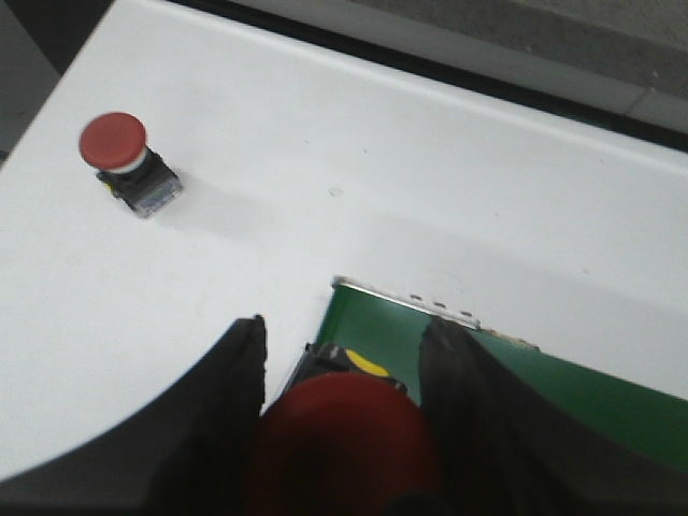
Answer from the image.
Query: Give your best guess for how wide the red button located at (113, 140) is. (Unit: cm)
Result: 4 cm.
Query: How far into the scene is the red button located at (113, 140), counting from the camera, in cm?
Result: 31 cm.
